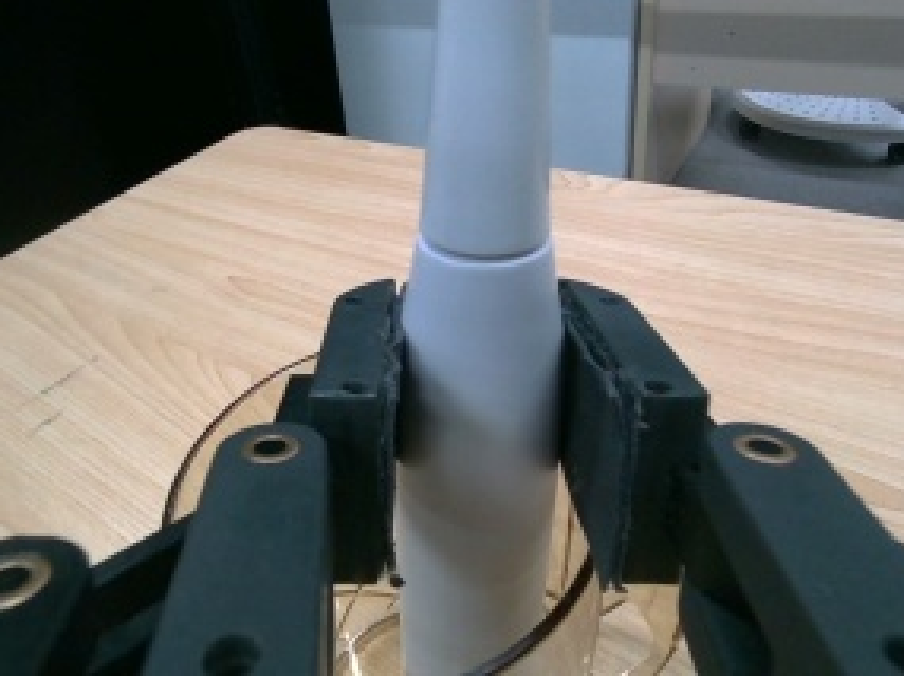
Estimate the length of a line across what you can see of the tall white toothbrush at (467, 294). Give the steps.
True size ≈ 1.9 cm
Endpoints: (407, 292), (556, 297)
Apparent size = sqrt((556 - 407)^2 + (297 - 292)^2) = 149 px
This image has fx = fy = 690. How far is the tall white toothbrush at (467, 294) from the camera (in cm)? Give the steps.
Distance from the camera = focal length * true size / apparent size = 690 * 1.9 / 149 = 8.8 cm
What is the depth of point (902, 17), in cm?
101.8
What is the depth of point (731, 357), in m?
0.277
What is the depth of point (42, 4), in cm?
109.6
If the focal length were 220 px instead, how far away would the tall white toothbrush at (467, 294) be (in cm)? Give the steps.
Distance from the camera = focal length * true size / apparent size = 220 * 1.9 / 149 = 2.8 cm
